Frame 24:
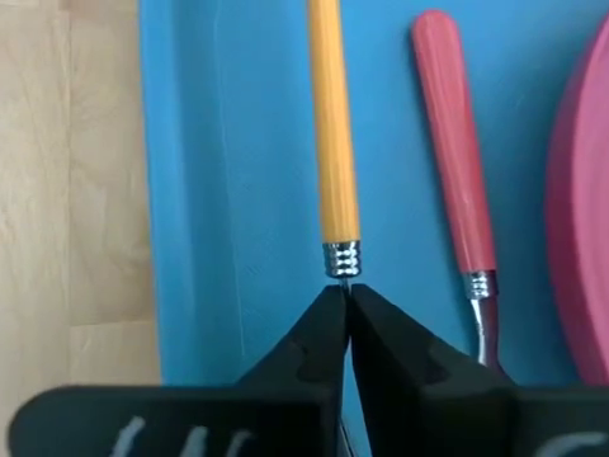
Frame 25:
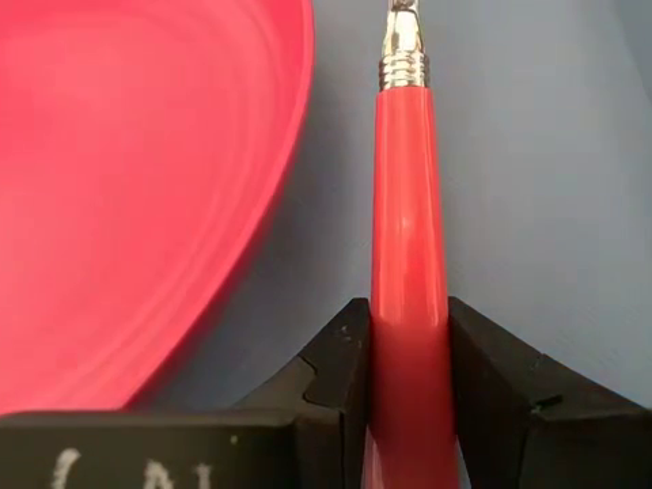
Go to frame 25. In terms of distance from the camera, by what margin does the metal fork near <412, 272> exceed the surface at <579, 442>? around 0.048 m
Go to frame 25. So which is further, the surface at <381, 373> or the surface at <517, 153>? the surface at <517, 153>
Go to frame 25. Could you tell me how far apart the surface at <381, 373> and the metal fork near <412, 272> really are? around 0.022 m
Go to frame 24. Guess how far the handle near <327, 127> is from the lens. around 0.107 m
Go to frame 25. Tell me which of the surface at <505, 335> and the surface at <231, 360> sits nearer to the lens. the surface at <505, 335>
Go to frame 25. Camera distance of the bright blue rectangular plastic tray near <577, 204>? around 0.103 m
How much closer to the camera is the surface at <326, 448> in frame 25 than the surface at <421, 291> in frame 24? 0.087 m
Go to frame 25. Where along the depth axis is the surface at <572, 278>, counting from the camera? around 0.096 m
